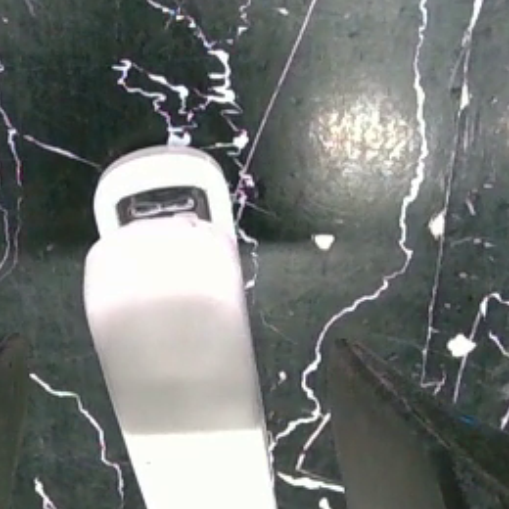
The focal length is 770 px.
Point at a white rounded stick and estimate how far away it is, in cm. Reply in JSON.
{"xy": [163, 288], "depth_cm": 13.0}
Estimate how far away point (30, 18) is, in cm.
15.6
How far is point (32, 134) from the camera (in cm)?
16.8
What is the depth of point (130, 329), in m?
0.134
